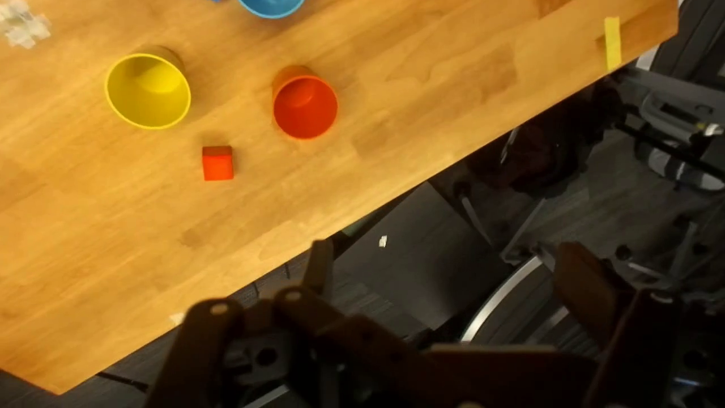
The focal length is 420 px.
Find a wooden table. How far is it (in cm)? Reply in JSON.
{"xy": [391, 184], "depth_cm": 67.1}
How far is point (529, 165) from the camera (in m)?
1.258
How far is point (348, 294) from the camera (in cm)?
173.3
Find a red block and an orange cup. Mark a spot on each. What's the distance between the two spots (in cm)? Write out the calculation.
Red block: at (218, 165), depth ≈ 53.9 cm
Orange cup: at (306, 109), depth ≈ 54.7 cm
Offset across the image ≈ 13.5 cm
Depth offset = 54.7 − 53.9 = 0.8 cm
Straight-line distance = √(offset across the image² + depth offset²) = √(13.5² + 0.8²) = 13.5 cm
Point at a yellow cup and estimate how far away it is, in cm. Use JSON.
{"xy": [148, 93], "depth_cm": 49.1}
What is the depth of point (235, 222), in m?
0.629
